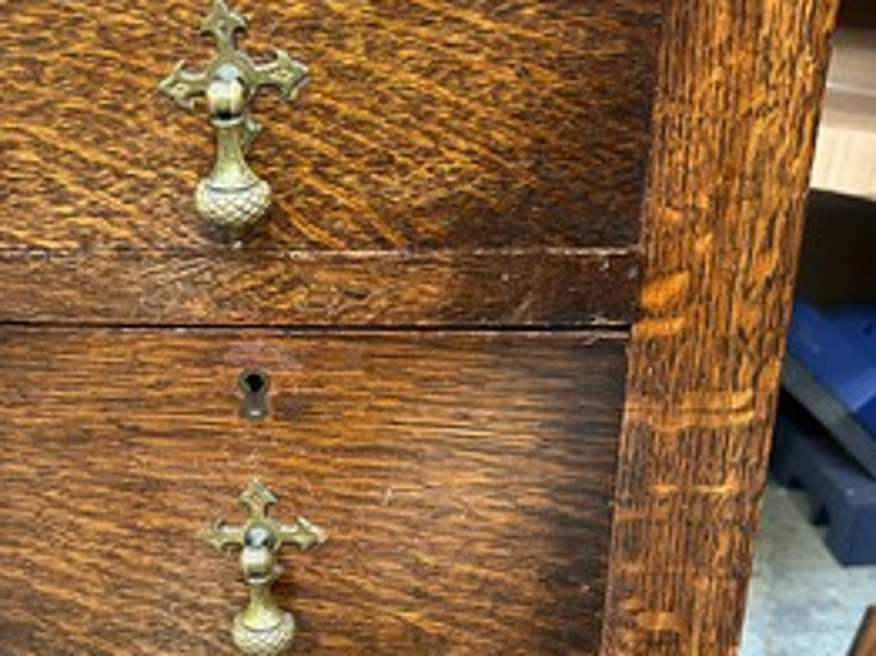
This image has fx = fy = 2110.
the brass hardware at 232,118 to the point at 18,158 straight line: 3.1 inches
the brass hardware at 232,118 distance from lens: 26.1 inches
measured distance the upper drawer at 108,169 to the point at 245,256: 2.1 inches
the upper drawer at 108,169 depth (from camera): 27.2 inches
